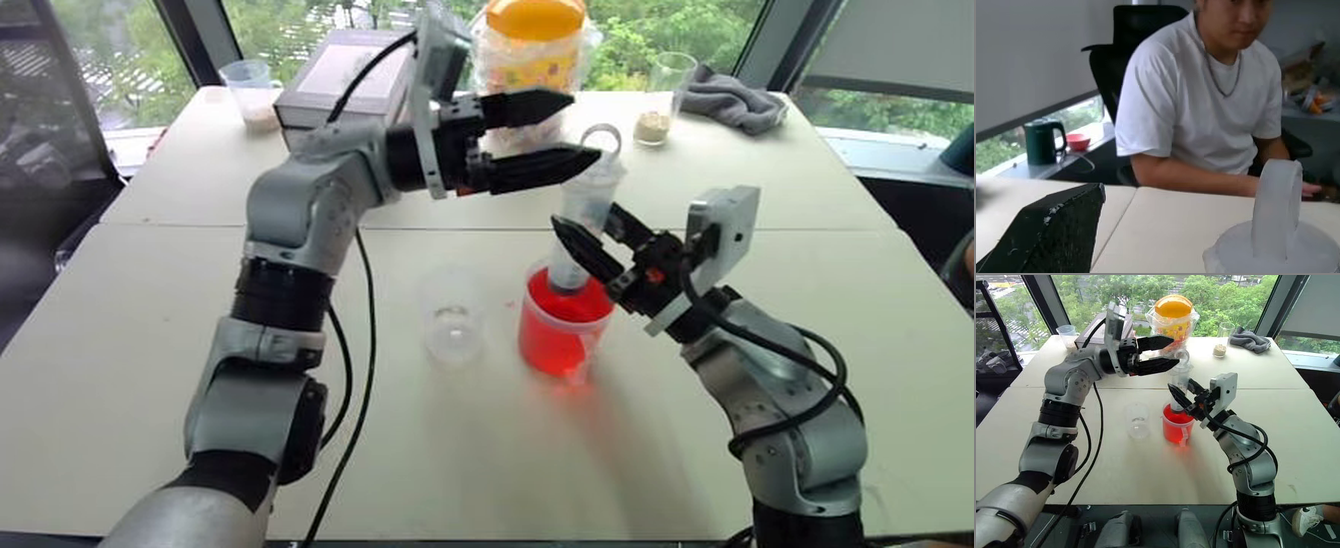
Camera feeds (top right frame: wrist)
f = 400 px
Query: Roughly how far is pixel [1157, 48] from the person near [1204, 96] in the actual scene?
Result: The distance is about 14.5 centimetres.
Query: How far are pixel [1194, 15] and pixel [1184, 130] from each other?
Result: About 25.6 centimetres, straight-line.
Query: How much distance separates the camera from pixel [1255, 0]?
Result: Roughly 83.0 centimetres from the viewpoint.
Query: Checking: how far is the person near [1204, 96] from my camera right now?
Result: Approximately 89.5 centimetres.
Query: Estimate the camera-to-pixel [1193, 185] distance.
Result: Maybe 85.9 centimetres.
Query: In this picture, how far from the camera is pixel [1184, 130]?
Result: The camera is 90.4 centimetres from pixel [1184, 130].
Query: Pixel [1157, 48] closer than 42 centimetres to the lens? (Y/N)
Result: N
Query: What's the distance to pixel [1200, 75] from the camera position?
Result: The camera is 88.7 centimetres from pixel [1200, 75].
